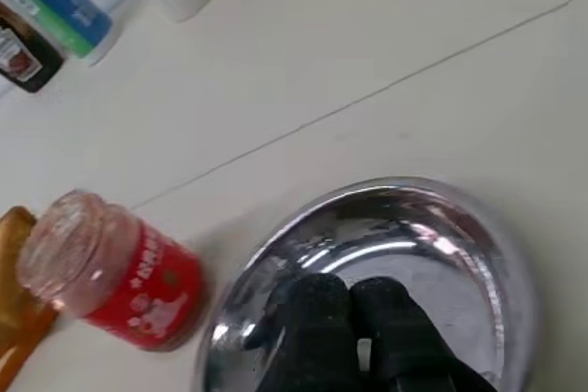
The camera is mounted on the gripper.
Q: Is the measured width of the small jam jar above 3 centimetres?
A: yes
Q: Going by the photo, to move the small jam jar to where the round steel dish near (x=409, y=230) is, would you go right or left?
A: right
